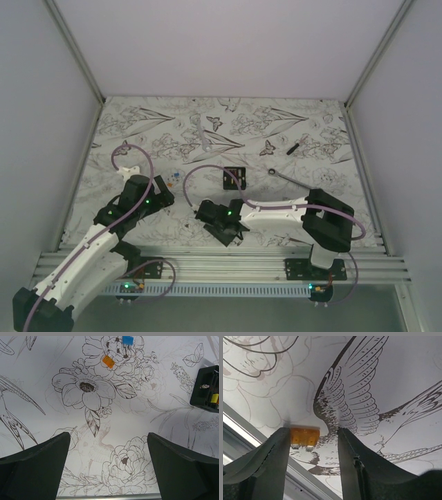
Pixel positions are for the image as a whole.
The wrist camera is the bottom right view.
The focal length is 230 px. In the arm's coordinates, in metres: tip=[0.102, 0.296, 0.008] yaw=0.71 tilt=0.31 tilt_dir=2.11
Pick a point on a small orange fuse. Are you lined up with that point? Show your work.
Small orange fuse: at (304, 436)
Going straight down, the gripper lands at: (307, 431)
Gap right in the image: about -0.002 m
Gap up in the image: about -0.004 m
Image right, in the arm's axes = (cos(yaw), sin(yaw)) = (cos(0.71), sin(0.71)) = (0.758, 0.652)
Image up, in the arm's axes = (-sin(yaw), cos(yaw)) = (-0.652, 0.758)
Move = gap right * image right + gap up * image up = -0.002 * (0.758, 0.652) + (-0.004) * (-0.652, 0.758) = (0.001, -0.004) m
Goal = tip + move = (0.102, 0.296) + (0.001, -0.004) = (0.103, 0.292) m
Length of the move = sqrt(0.001^2 + (-0.004)^2) = 0.004 m
Lined up (within 0.02 m)? 0.004 < 0.02, so yes
